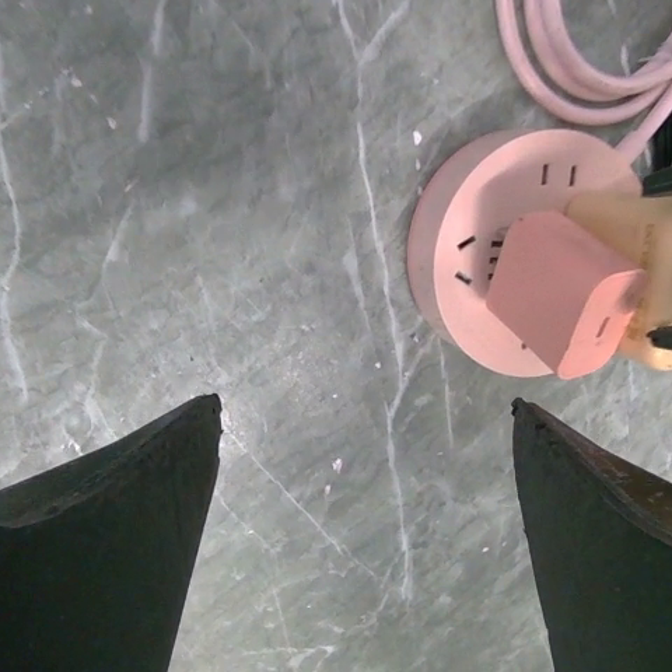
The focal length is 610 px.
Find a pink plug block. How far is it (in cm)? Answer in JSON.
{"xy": [567, 286], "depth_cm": 19.0}
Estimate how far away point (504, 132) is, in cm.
23.8
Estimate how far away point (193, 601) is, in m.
0.27
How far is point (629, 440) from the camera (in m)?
0.33
